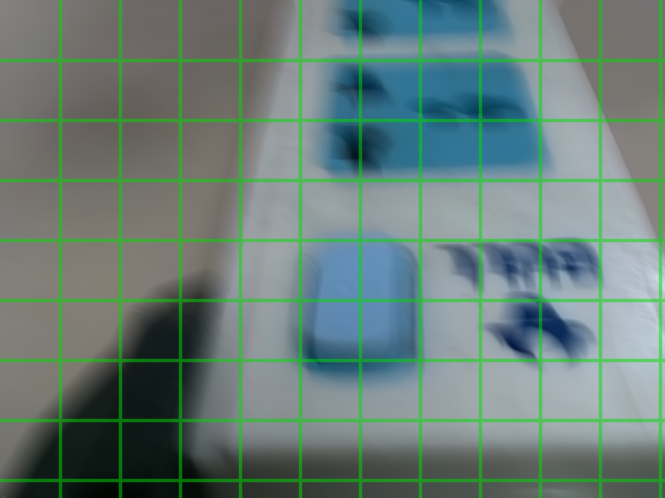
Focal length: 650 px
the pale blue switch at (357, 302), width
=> 0.4 inches
